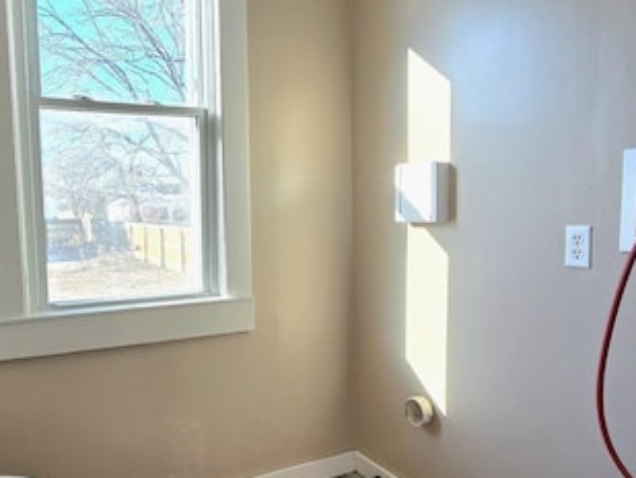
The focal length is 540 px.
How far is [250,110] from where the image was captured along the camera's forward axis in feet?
6.82

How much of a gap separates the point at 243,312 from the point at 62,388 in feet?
2.32

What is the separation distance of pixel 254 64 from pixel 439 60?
26.5 inches

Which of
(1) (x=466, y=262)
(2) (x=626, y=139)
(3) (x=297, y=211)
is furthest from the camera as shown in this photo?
(3) (x=297, y=211)

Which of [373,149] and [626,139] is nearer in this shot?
[626,139]

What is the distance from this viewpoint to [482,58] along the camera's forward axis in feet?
5.89

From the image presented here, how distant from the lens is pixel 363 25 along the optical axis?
2.27 meters

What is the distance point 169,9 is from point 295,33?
1.63ft

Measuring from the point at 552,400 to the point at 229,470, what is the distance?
3.97ft

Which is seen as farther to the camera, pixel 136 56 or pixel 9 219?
pixel 136 56

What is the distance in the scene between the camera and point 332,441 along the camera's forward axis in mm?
2379

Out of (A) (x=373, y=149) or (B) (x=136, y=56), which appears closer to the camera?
(B) (x=136, y=56)

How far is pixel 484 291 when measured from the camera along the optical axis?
5.97ft

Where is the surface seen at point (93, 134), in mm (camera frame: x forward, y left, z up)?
(1814, 784, 356)

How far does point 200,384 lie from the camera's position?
2012 millimetres

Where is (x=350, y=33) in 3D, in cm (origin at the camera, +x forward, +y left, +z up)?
(232, -12, 85)

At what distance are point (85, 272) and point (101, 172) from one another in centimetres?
36

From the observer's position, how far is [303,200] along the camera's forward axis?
224 centimetres

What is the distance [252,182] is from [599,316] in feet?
4.04

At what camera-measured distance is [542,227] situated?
5.40 feet

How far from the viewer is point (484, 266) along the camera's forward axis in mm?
1817

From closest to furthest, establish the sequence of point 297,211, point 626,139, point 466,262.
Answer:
point 626,139, point 466,262, point 297,211

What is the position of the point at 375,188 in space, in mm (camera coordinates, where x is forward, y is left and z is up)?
(2252, -216, 199)
